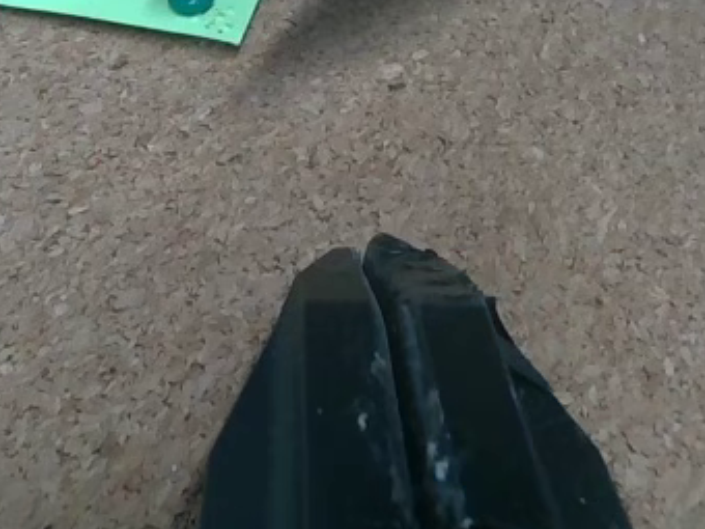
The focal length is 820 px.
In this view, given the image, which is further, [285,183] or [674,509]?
[285,183]

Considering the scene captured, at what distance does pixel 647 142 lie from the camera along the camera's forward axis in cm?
13.0

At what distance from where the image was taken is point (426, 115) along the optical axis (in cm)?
12.7

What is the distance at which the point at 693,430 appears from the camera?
0.102m

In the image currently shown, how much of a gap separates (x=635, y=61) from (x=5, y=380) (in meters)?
0.113

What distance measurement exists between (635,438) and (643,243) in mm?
31

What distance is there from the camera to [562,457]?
6.7 cm

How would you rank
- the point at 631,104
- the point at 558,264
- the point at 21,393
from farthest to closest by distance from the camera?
the point at 631,104 > the point at 558,264 > the point at 21,393

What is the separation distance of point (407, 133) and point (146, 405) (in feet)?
0.189

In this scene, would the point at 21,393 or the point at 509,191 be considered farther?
the point at 509,191

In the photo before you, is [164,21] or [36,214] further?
[164,21]

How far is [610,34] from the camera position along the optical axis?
0.479ft

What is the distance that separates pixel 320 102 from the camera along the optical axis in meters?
0.126

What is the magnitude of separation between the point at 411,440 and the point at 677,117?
93 mm

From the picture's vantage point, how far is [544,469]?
0.065m

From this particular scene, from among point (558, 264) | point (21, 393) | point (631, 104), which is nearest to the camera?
point (21, 393)

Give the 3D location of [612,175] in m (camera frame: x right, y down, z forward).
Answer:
(0.039, -0.014, 0.125)

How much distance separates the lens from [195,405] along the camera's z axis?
94 millimetres

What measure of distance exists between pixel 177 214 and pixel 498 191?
4.6 cm

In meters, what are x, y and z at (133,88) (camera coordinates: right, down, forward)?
(-0.034, -0.027, 0.123)

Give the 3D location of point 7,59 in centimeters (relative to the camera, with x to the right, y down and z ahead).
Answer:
(-5.5, -3.2, 12.3)

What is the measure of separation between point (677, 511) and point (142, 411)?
6.1 centimetres

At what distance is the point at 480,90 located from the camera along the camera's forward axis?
13.2cm
